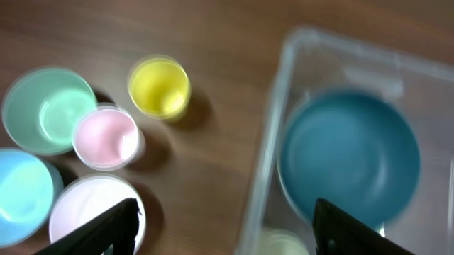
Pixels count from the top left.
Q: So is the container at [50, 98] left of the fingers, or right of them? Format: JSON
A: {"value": "left"}
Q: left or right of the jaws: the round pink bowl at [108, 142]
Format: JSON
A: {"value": "left"}
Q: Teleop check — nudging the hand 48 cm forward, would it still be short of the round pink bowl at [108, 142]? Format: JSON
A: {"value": false}
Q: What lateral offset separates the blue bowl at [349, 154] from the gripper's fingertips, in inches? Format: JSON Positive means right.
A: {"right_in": 7.7}
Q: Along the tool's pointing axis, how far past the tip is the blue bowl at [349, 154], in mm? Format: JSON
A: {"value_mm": 241}
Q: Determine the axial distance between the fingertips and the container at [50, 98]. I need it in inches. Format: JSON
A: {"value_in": 10.7}
